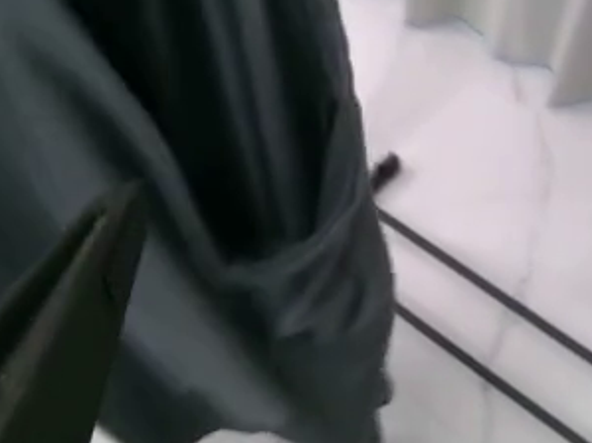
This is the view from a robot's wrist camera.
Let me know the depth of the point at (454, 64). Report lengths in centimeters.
about 151.3 cm

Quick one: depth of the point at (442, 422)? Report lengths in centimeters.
about 107.3 cm

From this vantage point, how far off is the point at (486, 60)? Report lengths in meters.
about 1.510 m

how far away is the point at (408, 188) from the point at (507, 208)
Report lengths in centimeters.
about 20.7 cm

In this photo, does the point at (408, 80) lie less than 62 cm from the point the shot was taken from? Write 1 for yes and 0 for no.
0

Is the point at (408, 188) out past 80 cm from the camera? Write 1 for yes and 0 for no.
1

